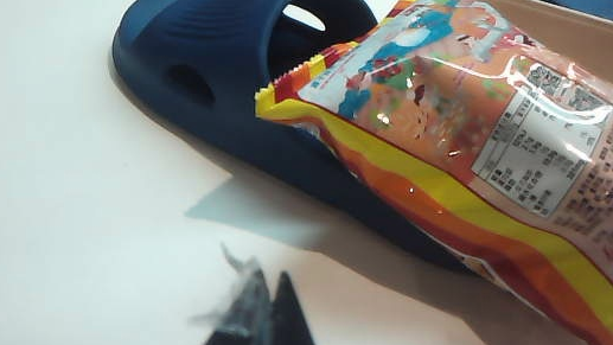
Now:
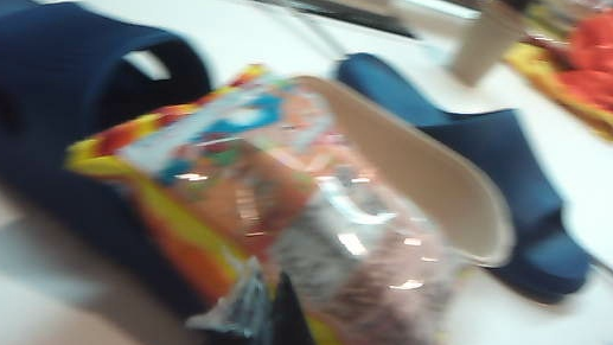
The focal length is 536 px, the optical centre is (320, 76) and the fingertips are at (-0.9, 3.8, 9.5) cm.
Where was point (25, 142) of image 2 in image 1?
[218, 106]
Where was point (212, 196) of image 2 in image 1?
[398, 120]
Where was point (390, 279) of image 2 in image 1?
out of view
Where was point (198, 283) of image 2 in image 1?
[407, 210]
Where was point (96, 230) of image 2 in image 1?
[302, 175]
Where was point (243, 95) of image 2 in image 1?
[406, 18]
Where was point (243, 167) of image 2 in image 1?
[423, 86]
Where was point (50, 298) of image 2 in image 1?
[280, 242]
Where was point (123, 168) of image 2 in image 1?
[306, 108]
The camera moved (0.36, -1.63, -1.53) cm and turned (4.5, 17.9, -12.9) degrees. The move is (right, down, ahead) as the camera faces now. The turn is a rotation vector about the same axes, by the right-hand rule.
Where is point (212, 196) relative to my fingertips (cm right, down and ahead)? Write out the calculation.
Same point in image 1: (398, 120)
Lens distortion: small
With the camera's turn undone = (398, 120) rotated by (-4.5, -17.9, 12.9) degrees = (213, 161)
Disparity in y = 161 - 196 = -35 px
Pixels from centre = 161 - 76 = 85 px
Depth = (focal length * move down - pixels from centre * move ahead) / disparity = (536 * (-1.63) - 85 * (-1.53)) / (-35) = (-873.68 - (-130.05)) / (-35) = -743.63 / (-35) = 21.2 cm
Right of the camera = (x - centre x) * depth / focal length = (212 - 320) * 21.2 / 536 = -4.3 cm
Down from the camera = (y - centre y) * depth / focal length = (196 - 76) * 21.2 / 536 = 4.7 cm
From the fingertips = (right, down, depth) - fingertips = (-4.3, 4.7, 21.2) - (-0.9, 3.8, 9.5) = (-3.4, 0.9, 11.7) cm
Between the fingers? no
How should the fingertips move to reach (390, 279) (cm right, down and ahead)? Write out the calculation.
Same point in image 1: out of view, so can't triangulate
Depth by eye ~ 21.7 cm
Right of the camera = (x - centre x) * depth / focal length = (390 - 320) * 21.7 / 536 = 2.8 cm
Down from the camera = (y - centre y) * depth / focal length = (279 - 76) * 21.7 / 536 = 8.2 cm
From the fingertips = (right, down, depth) - fingertips = (2.8, 8.2, 21.7) - (-0.9, 3.8, 9.5) = (3.7, 4.4, 12.2) cm
Between the fingers? no
